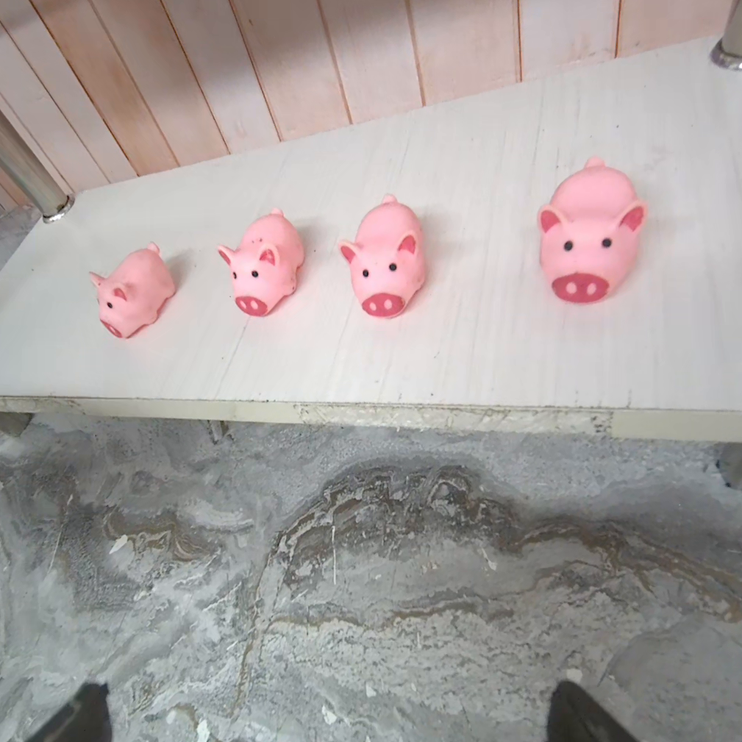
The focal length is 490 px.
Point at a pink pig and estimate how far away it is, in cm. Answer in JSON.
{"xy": [594, 218], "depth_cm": 17.0}
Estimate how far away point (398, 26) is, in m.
0.39
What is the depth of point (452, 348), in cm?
19.6
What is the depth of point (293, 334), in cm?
23.6
